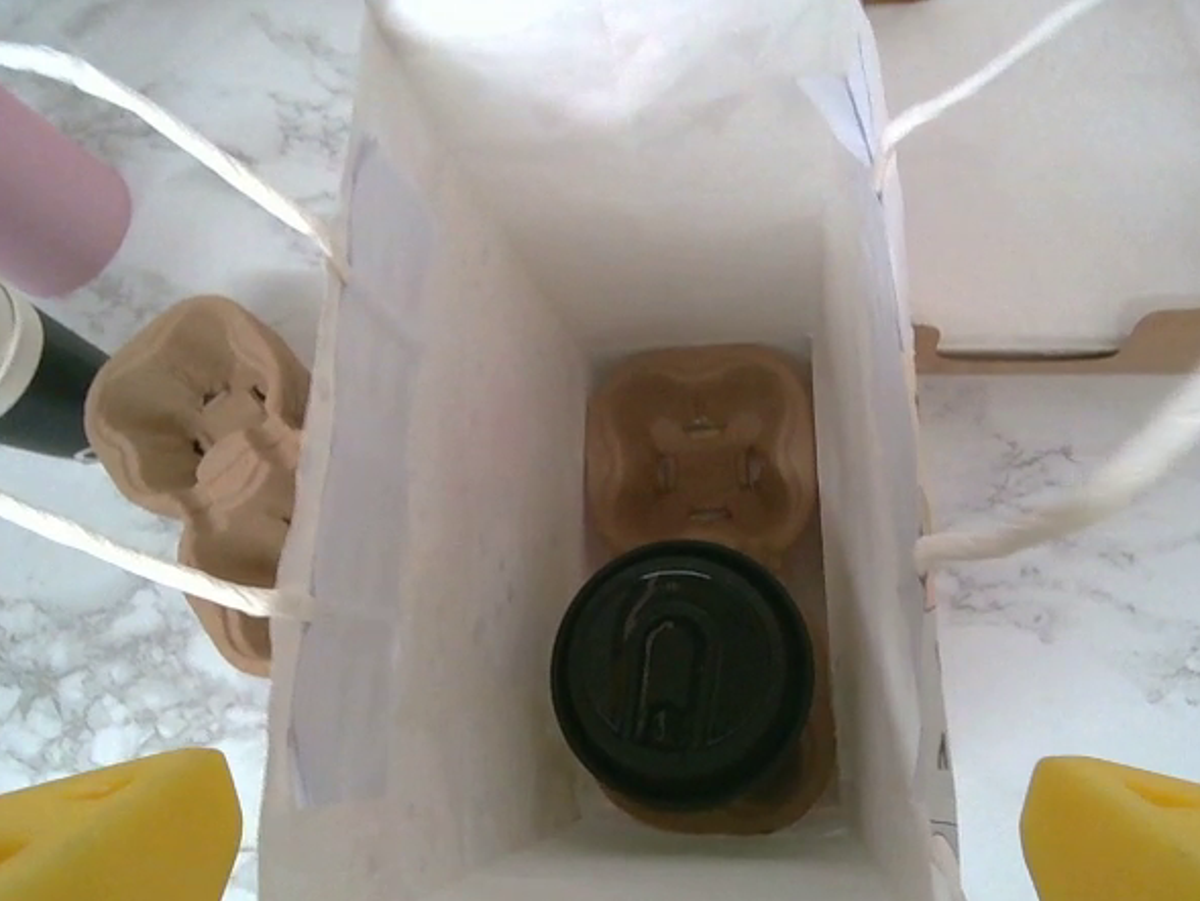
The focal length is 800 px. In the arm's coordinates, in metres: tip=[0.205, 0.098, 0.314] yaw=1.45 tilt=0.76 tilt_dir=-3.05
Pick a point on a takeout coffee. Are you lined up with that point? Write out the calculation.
Takeout coffee: at (681, 675)
Where the gripper would land, going straight down: (736, 758)
Error right in the image ≈ -0.016 m
Error up in the image ≈ 0.025 m
Image right, in the arm's axes = (cos(yaw), sin(yaw)) = (cos(1.45), sin(1.45)) = (0.121, 0.993)
Image up, in the arm's axes = (-sin(yaw), cos(yaw)) = (-0.993, 0.121)
Move = error right × image right + error up × image up = -0.016 × (0.121, 0.993) + 0.025 × (-0.993, 0.121) = (-0.027, -0.013) m
Target = tip + move = (0.205, 0.098) + (-0.027, -0.013) = (0.178, 0.085) m
Length of the move = √((-0.027)² + (-0.013)²) = 0.030 m
Lined up (within 0.02 m)? 0.030 ≥ 0.02, so no
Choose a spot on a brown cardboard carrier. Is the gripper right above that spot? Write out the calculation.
Brown cardboard carrier: at (701, 447)
Where the gripper would land, going straight down: (736, 758)
Error right in the image ≈ -0.022 m
Error up in the image ≈ 0.146 m
Image right, in the arm's axes = (cos(yaw), sin(yaw)) = (cos(1.45), sin(1.45)) = (0.121, 0.993)
Image up, in the arm's axes = (-sin(yaw), cos(yaw)) = (-0.993, 0.121)
Move = error right × image right + error up × image up = -0.022 × (0.121, 0.993) + 0.146 × (-0.993, 0.121) = (-0.148, -0.004) m
Target = tip + move = (0.205, 0.098) + (-0.148, -0.004) = (0.057, 0.094) m
Length of the move = √((-0.148)² + (-0.004)²) = 0.148 m
Lined up (within 0.02 m)? 0.148 ≥ 0.02, so no
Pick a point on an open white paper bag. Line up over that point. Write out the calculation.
Open white paper bag: at (453, 602)
Where the gripper would land, going straight down: (736, 758)
Error right in the image ≈ -0.075 m
Error up in the image ≈ 0.042 m
Image right, in the arm's axes = (cos(yaw), sin(yaw)) = (cos(1.45), sin(1.45)) = (0.121, 0.993)
Image up, in the arm's axes = (-sin(yaw), cos(yaw)) = (-0.993, 0.121)
Move = error right × image right + error up × image up = -0.075 × (0.121, 0.993) + 0.042 × (-0.993, 0.121) = (-0.051, -0.069) m
Target = tip + move = (0.205, 0.098) + (-0.051, -0.069) = (0.154, 0.029) m
Length of the move = √((-0.051)² + (-0.069)²) = 0.086 m
Lined up before moving (within 0.02 m)? 0.086 ≥ 0.02, so no
